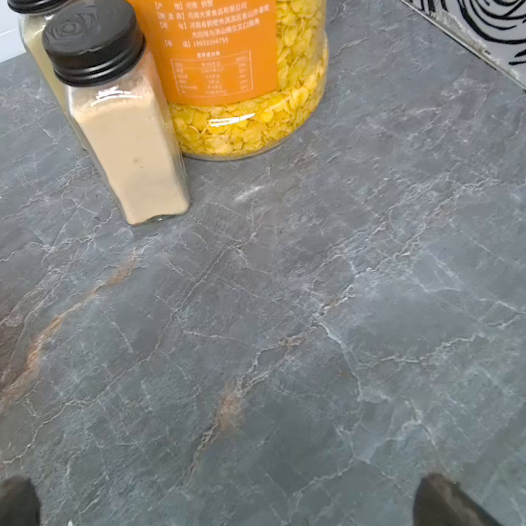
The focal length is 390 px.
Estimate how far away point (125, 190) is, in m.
0.221
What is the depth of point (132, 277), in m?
0.230
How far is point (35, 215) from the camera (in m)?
0.266
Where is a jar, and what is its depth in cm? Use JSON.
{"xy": [93, 40], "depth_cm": 16.0}
